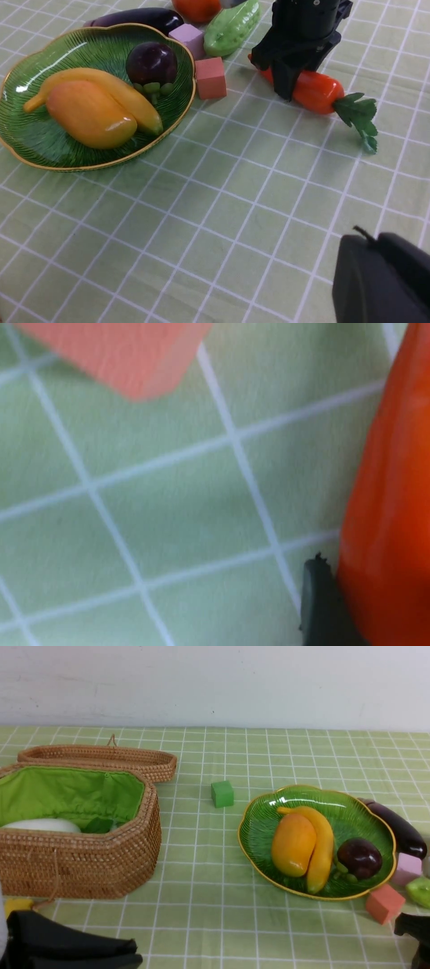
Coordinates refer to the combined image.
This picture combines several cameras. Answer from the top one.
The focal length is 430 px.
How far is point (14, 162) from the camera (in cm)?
49.6
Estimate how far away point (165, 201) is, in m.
0.458
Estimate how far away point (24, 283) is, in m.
0.415
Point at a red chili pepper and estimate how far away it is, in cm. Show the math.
Pixel: (315, 90)
Edge pixels: (299, 76), (376, 128)
Size in the image = sqrt((376 - 299)^2 + (128 - 76)^2) = 93 px
Physical size ≈ 9.9 cm
Depth = focal length * physical size / size in the image = 430 * 9.9 / 93 = 45.8 cm
